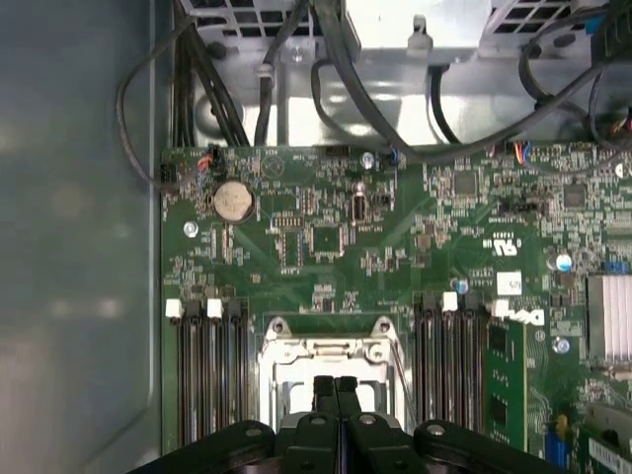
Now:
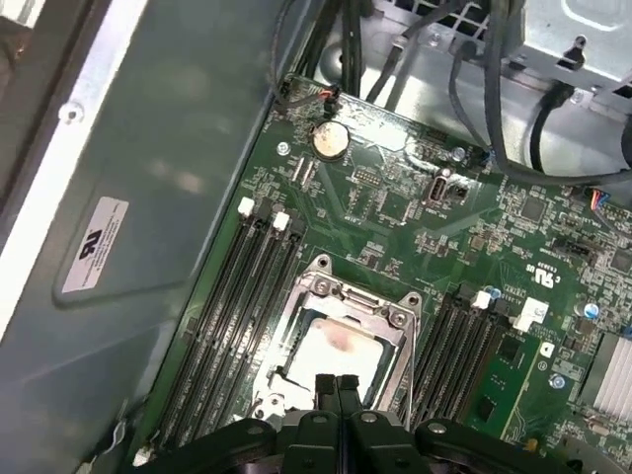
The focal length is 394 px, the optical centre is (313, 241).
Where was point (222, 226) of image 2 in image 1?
[163, 333]
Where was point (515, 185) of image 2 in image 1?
[437, 166]
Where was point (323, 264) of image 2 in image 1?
[279, 327]
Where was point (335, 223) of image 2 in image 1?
[273, 282]
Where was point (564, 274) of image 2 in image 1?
[522, 235]
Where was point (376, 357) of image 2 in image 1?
[371, 402]
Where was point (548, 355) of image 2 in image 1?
[541, 322]
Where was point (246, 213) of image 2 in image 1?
[176, 315]
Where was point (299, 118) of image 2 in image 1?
[194, 191]
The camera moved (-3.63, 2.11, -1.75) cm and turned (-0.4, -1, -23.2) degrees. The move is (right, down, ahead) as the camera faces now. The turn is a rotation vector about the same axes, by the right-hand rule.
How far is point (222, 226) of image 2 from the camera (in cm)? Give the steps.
Same point in image 1: (163, 333)
Lens distortion: small
Without the rotation = (163, 333) rotated by (0.4, 1, 23.2) degrees = (148, 265)
Shift in x = 148 - 222 = -74 px
Pixels from centre = 148 - 313 = -165 px
Depth = (focal length × move right - pixels from centre × move ahead) / shift = (394 × (-3.63) - (-165) × (-1.75)) / (-74) = (-1430.22 - 288.75) / (-74) = -1718.97 / (-74) = 23.2 cm
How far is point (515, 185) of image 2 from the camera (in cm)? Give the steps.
Same point in image 1: (437, 166)
Lens distortion: small
Without the rotation = (437, 166) rotated by (0.4, 1, 23.2) degrees = (465, 219)
Shift in x = 465 - 515 = -50 px
Pixels from centre = 465 - 313 = 152 px
Depth = (focal length × move right - pixels from centre × move ahead) / shift = (394 × (-3.63) - 152 × (-1.75)) / (-50) = (-1430.22 - (-266)) / (-50) = -1164.22 / (-50) = 23.3 cm
